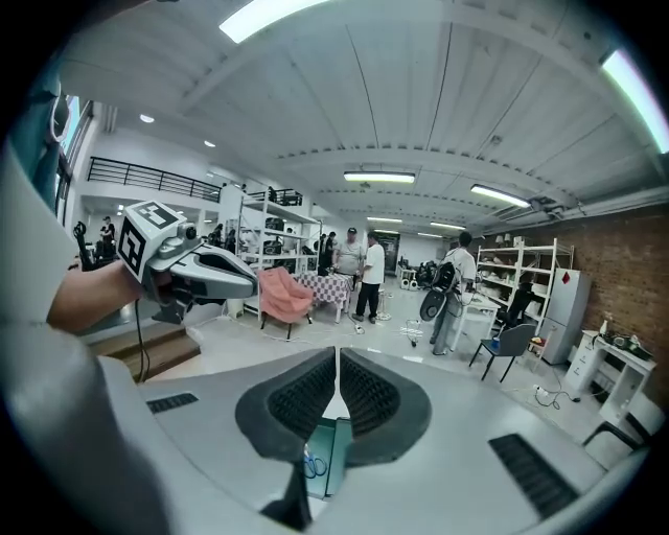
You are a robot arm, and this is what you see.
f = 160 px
| the point at (x=393, y=259) range from camera (meters) | 7.3 |
| point-to-point distance the point at (x=223, y=196)–the point at (x=418, y=196) (meters) | 9.0 |
| viewer distance to the point at (x=418, y=196) (meters) | 4.1 |
| depth at the point at (x=397, y=182) (meters) | 3.5 |
| d(the point at (x=393, y=259), the point at (x=300, y=306)) (meters) | 6.0 |
| range to the point at (x=327, y=136) (meters) | 2.1 |
